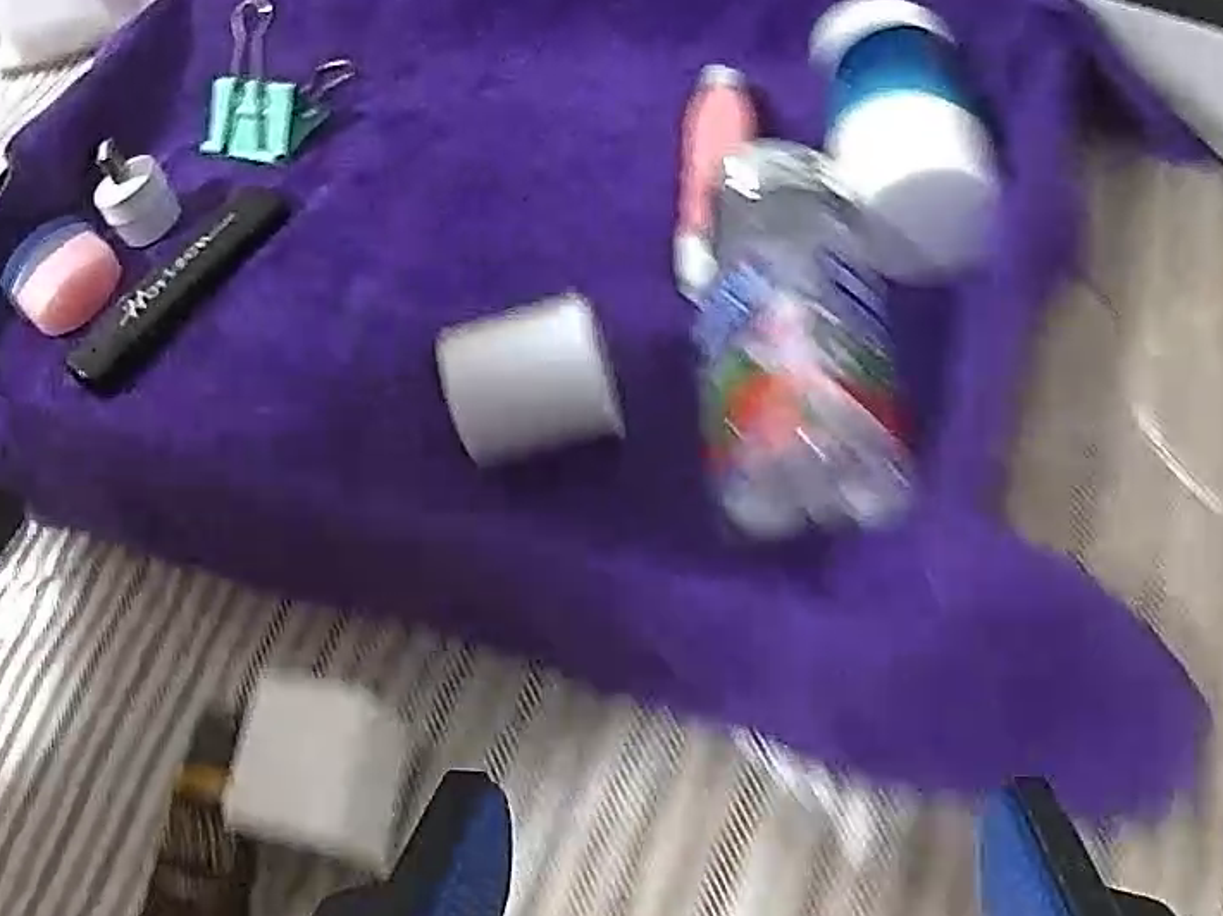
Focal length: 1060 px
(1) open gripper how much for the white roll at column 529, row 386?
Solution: I'd say 3.4 cm.
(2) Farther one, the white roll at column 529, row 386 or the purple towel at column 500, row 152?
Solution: The farther one is the purple towel.
